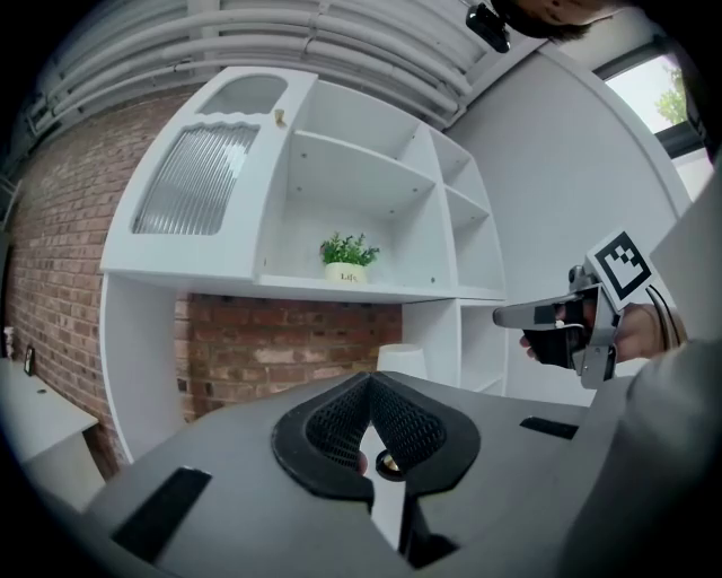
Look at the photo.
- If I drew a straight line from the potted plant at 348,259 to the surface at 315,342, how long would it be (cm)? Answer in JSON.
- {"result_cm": 28.6}
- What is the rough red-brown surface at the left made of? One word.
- Brick
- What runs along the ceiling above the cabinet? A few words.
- White pipes
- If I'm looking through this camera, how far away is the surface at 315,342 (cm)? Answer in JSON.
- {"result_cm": 51.9}
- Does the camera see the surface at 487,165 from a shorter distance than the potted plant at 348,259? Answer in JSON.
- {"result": false}
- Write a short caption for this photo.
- Gripper facing a white shelving unit
